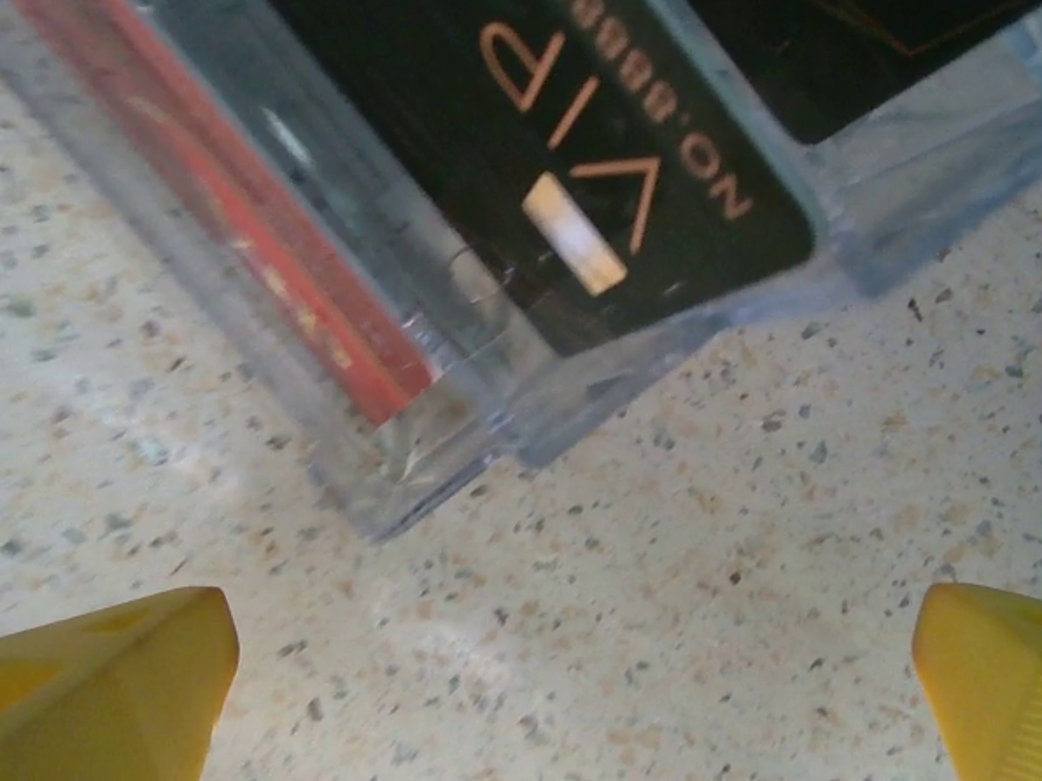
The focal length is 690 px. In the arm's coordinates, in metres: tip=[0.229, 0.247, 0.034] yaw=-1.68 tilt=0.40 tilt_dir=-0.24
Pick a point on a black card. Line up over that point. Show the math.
Black card: at (578, 135)
Spot straight below the gripper: (565, 563)
Gap right in the picture ≈ -0.001 m
Gap up in the picture ≈ 0.055 m
Picture right, in the arm's axes = (cos(yaw), sin(yaw)) = (cos(-1.68), sin(-1.68)) = (-0.109, -0.994)
Picture up, in the arm's axes = (-sin(yaw), cos(yaw)) = (0.994, -0.109)
Move = gap right × picture right + gap up × picture up = -0.001 × (-0.109, -0.994) + 0.055 × (0.994, -0.109) = (0.055, -0.005) m
Goal = tip + move = (0.229, 0.247) + (0.055, -0.005) = (0.284, 0.242) m
Distance to move = √(0.055² + (-0.005)²) = 0.055 m
Lined up before moving (within 0.02 m)? 0.055 ≥ 0.02, so no
